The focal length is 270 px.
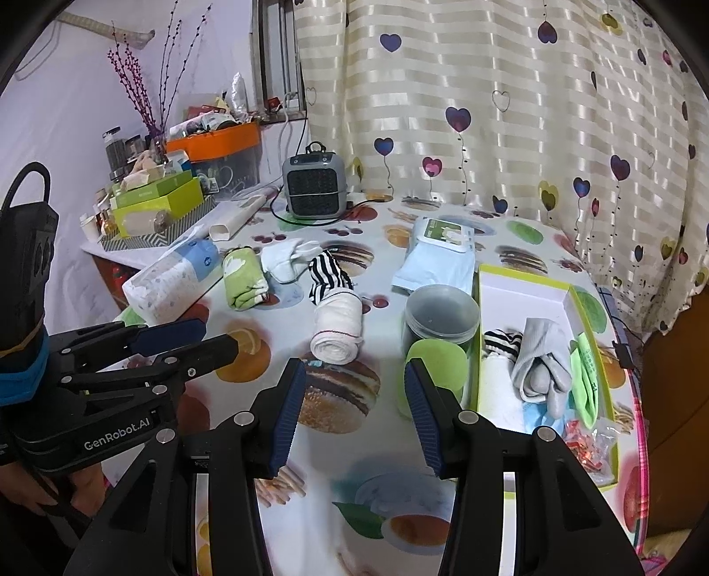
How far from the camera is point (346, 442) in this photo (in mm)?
202

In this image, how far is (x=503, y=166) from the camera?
20.25 inches

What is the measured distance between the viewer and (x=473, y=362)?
0.230 m

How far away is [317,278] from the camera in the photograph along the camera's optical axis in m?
0.310

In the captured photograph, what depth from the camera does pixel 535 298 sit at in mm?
322

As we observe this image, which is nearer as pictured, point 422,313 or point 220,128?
point 422,313

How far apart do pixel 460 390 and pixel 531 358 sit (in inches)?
2.59

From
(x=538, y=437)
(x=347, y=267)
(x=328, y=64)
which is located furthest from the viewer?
(x=328, y=64)

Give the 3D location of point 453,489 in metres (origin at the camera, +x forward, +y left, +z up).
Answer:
(0.161, -0.078, -0.149)

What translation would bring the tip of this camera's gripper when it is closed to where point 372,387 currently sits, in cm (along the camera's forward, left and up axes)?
(11.3, -1.8, -4.7)

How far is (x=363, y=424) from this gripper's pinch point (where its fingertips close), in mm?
111

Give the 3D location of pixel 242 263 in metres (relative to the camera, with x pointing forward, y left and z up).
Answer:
(0.352, 0.151, 0.046)

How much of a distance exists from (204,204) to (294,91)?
429 mm

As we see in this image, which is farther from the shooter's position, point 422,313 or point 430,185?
point 430,185

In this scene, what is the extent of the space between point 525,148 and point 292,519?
2.458ft

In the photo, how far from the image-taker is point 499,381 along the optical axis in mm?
202

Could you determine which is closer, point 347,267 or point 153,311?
point 153,311

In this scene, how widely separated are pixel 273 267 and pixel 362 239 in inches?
6.83

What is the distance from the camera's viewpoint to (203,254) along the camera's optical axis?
13.39 inches

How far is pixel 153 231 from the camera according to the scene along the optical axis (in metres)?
0.482

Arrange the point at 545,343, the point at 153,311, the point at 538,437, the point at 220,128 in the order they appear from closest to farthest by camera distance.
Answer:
the point at 538,437
the point at 545,343
the point at 153,311
the point at 220,128

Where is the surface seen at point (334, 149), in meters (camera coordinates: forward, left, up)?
(0.617, 0.047, 0.372)

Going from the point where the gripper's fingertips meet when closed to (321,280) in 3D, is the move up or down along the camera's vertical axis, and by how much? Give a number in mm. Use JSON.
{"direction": "up", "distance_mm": 56}

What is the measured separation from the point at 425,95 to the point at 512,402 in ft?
2.068

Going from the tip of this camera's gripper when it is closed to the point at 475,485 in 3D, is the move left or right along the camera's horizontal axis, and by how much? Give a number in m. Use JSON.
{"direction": "right", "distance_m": 0.029}

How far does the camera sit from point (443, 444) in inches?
2.70

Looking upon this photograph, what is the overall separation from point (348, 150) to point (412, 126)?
178 millimetres
